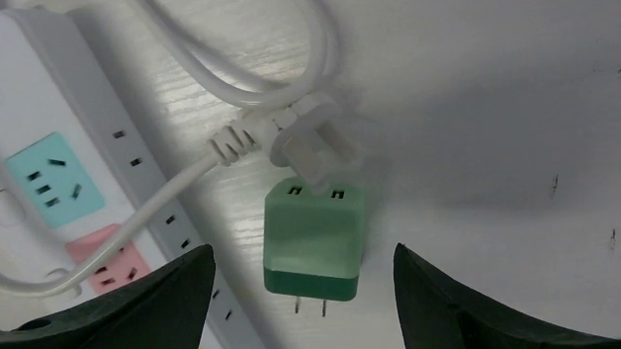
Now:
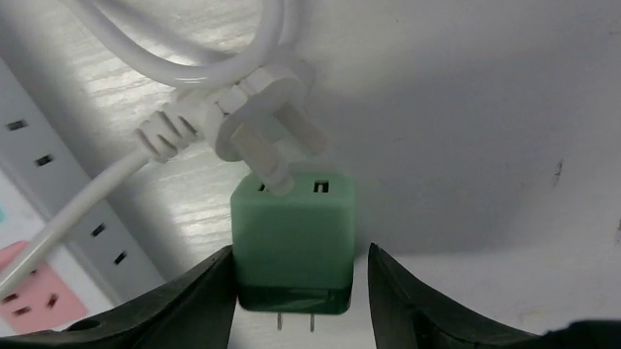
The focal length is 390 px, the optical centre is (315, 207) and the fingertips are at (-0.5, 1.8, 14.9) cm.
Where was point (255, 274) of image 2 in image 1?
[280, 262]
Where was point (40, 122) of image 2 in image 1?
[133, 133]
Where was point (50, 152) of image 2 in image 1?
[140, 156]
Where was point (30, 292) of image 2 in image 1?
[116, 266]
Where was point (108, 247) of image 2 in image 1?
[177, 234]
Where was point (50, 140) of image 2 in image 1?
[140, 148]
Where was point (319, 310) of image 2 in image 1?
[331, 297]
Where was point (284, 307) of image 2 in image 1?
[301, 292]
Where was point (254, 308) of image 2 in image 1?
[277, 291]
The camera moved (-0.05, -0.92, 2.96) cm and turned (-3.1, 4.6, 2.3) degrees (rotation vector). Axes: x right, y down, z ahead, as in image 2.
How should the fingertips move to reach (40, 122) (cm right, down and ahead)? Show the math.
In image 1: (133, 133)
Lens distortion: small
With the camera's turn undone = (133, 133) rotated by (3.1, -4.6, -2.3) degrees = (87, 116)
Shift in x = 87 − 40 = 47 px
Pixels from centre = 87 − 315 = -228 px
Depth = (focal length × move right − pixels from centre × move ahead) ÷ shift = (390 × (-0.05) − (-228) × 2.96) ÷ 47 = (-19.5 − (-674.88)) ÷ 47 = 655.38 ÷ 47 = 13.9 cm
Right of the camera = (x − centre x) × depth ÷ focal length = (40 − 315) × 13.9 ÷ 390 = -9.8 cm
Down from the camera = (y − centre y) × depth ÷ focal length = (122 − 207) × 13.9 ÷ 390 = -3.0 cm
Offset = (right, down, depth) − fingertips = (-9.8, -3.0, 13.9) − (-0.5, 1.8, 14.9) = (-9.3, -4.8, -1.0) cm
Between the fingers? no
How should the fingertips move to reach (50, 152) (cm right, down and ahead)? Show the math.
In image 1: (140, 156)
Lens distortion: small
With the camera's turn undone = (140, 156) rotated by (3.1, -4.6, -2.3) degrees = (97, 140)
Shift in x = 97 − 50 = 47 px
Pixels from centre = 97 − 315 = -218 px
Depth = (focal length × move right − pixels from centre × move ahead) ÷ shift = (390 × (-0.05) − (-218) × 2.96) ÷ 47 = (-19.5 − (-645.28)) ÷ 47 = 625.78 ÷ 47 = 13.3 cm
Right of the camera ≈ -9.2 cm
Down from the camera ≈ -1.9 cm
Offset = (right, down, depth) − fingertips = (-9.2, -1.9, 13.3) − (-0.5, 1.8, 14.9) = (-8.7, -3.7, -1.6) cm
Between the fingers? no
